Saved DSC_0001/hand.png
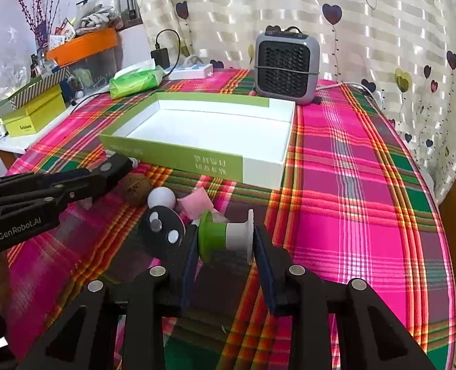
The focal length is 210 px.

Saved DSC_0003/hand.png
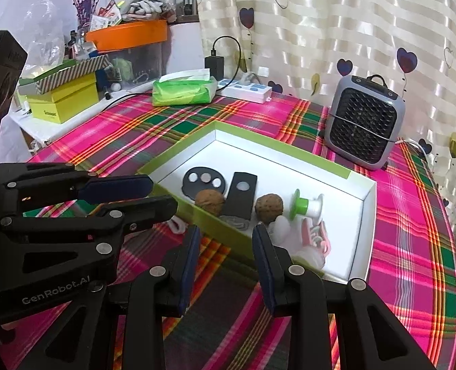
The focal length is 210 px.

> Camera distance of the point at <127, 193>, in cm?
14.0 cm
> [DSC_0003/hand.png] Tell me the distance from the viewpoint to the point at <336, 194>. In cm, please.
23.9 cm
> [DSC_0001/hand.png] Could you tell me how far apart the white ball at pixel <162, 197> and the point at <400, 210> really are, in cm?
24.4 cm
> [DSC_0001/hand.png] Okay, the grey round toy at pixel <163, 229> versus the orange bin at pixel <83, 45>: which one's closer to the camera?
The grey round toy
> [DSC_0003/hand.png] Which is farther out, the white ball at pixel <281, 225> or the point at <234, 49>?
The point at <234, 49>
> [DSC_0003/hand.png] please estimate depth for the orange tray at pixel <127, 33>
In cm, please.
41.2 cm
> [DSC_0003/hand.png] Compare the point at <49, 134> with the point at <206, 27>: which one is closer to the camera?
The point at <49, 134>
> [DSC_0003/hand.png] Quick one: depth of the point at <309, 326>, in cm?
4.9 cm
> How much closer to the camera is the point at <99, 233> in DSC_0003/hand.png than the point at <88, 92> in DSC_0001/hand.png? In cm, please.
46.5 cm
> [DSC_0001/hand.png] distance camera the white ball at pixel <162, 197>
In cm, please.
17.5 cm
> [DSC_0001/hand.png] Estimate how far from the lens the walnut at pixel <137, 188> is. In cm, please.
18.1 cm
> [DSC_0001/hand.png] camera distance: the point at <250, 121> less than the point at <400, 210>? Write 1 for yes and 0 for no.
0
